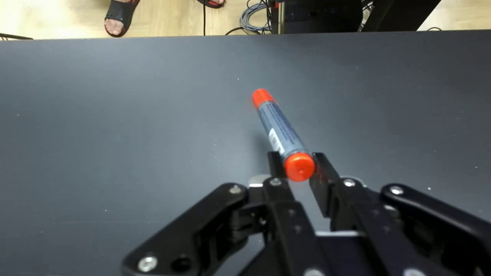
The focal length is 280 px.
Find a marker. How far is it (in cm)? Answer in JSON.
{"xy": [285, 141], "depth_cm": 17.2}
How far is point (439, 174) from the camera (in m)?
0.316
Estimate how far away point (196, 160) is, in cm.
32.8
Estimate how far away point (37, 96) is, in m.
0.358
